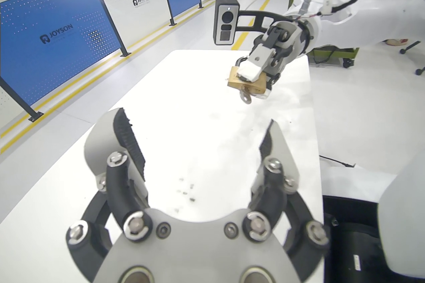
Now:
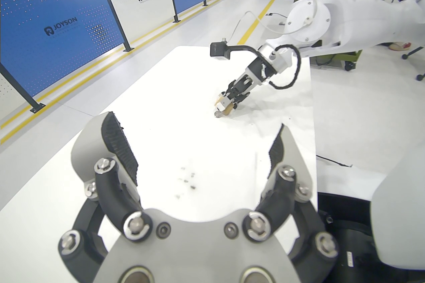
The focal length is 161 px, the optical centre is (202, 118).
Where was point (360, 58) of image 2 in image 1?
[358, 55]
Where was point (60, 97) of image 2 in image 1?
[58, 105]
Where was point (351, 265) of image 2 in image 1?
[358, 268]
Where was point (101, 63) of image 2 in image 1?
[99, 69]
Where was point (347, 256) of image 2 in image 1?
[354, 259]
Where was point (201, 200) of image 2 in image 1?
[201, 213]
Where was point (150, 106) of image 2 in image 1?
[146, 113]
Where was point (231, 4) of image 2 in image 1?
hidden
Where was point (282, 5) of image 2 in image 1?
[277, 4]
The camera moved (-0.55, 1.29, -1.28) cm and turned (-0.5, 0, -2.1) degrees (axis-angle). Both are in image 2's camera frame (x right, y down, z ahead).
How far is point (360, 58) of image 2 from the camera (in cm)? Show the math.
Same point in image 1: (358, 55)
Lens distortion: too large to triangulate
Estimated depth ~ 166.3 cm
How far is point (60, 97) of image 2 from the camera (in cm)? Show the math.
Same point in image 1: (58, 105)
Lens distortion: too large to triangulate
Estimated depth ~ 171.6 cm
